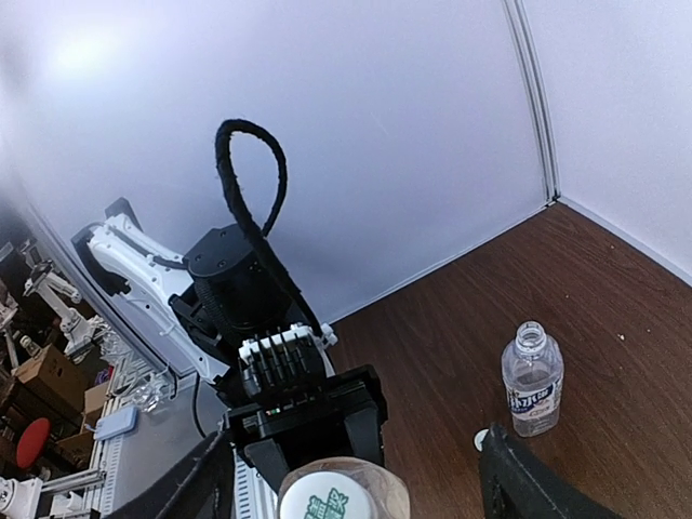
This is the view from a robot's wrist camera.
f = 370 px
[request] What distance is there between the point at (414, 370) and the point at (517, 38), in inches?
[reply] 26.3in
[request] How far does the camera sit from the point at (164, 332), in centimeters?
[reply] 46.4cm
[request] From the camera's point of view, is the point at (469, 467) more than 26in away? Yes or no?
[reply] no
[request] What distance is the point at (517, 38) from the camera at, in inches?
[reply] 23.6in
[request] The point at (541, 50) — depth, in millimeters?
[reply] 584mm
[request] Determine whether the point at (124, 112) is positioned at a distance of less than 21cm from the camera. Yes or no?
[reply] no
